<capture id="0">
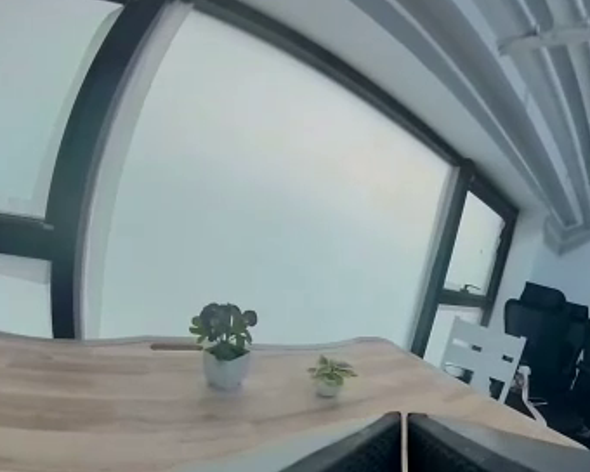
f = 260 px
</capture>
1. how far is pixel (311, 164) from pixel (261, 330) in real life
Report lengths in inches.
28.4
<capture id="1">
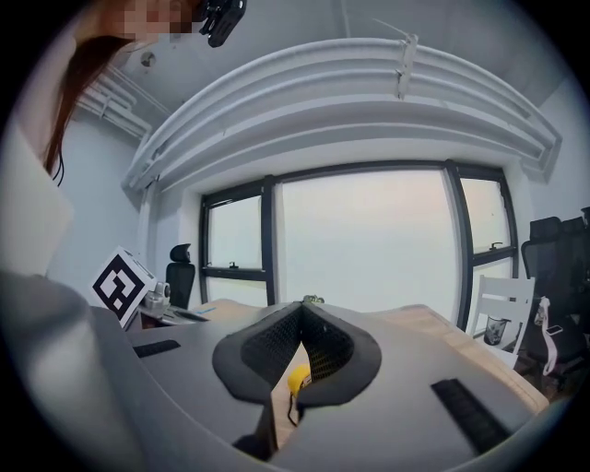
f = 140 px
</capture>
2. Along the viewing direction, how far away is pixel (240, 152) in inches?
40.7
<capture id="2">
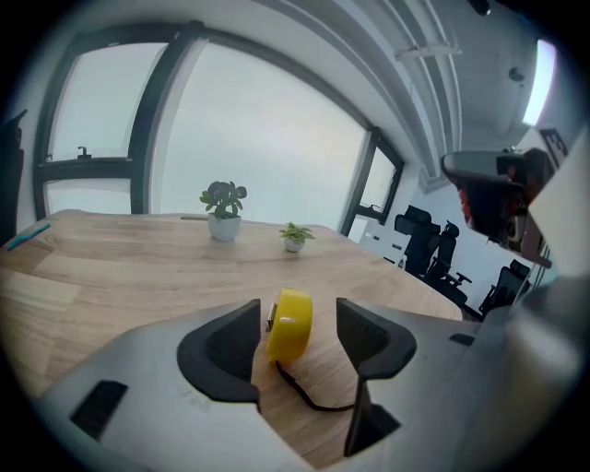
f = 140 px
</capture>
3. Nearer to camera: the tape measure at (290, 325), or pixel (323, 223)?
tape measure at (290, 325)
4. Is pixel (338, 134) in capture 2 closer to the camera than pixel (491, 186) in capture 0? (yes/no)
yes
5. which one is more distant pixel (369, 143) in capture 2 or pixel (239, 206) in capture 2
pixel (369, 143) in capture 2
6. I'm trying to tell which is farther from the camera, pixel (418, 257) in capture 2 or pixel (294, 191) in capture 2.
pixel (418, 257) in capture 2
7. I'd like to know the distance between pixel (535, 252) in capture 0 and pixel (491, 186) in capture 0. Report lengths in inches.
28.6
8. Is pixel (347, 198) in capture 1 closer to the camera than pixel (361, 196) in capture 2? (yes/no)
yes
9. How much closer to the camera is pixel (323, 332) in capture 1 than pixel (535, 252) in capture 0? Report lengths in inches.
57.3
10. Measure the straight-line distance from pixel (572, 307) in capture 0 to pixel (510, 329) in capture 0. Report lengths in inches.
34.4
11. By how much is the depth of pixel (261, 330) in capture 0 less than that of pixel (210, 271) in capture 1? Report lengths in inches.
10.0
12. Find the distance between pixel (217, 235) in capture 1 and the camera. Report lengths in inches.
55.5
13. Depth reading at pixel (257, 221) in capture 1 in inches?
50.1
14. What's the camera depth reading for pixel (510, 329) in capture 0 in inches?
46.7
